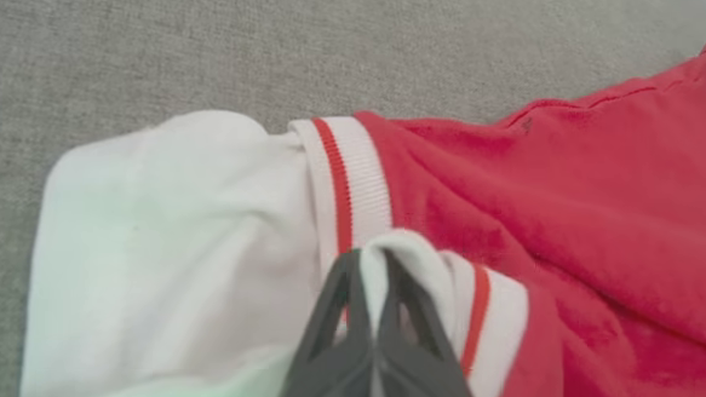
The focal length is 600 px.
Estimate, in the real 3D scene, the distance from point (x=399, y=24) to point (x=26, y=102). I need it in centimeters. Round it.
About 12 cm apart.
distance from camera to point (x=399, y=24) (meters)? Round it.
It's 0.20 m away.
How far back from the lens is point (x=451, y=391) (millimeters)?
I'd say 70 mm.
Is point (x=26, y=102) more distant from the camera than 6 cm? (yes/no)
yes
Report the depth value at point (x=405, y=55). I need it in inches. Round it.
Somewhere near 8 in.
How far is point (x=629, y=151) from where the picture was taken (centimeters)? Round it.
22 cm from the camera.
